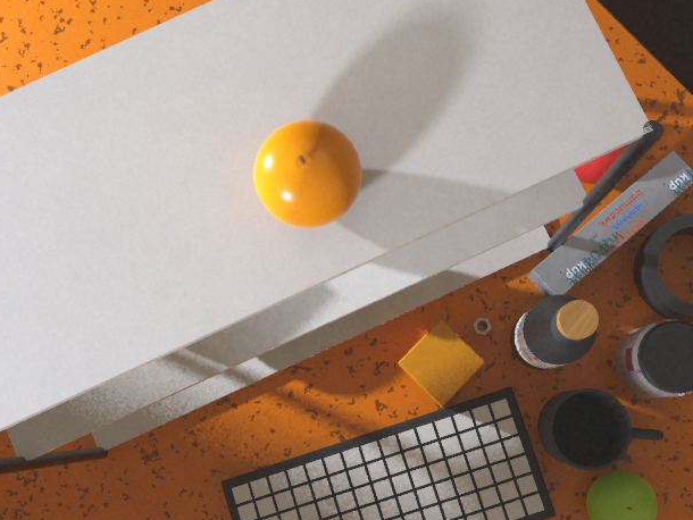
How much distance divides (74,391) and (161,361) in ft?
0.691

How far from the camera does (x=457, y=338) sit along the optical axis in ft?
3.123

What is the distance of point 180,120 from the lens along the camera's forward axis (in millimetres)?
615

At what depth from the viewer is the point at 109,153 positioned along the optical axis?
615mm

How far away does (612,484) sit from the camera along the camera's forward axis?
0.931 m

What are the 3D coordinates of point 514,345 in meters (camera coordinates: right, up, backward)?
(0.163, -0.084, -0.980)

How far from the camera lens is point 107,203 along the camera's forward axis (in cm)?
61.0

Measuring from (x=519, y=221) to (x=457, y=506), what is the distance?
1.040 feet

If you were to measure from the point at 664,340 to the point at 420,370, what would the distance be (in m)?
0.221

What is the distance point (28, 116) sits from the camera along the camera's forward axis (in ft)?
2.039

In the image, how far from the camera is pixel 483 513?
970 millimetres

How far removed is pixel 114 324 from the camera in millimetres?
599

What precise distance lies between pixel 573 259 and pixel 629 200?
80 millimetres

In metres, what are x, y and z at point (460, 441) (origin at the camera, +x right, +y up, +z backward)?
(0.111, -0.177, -0.981)

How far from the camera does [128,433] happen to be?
1.007 m

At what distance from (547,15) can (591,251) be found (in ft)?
1.313

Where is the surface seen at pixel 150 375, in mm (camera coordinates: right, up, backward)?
(-156, -92, -803)
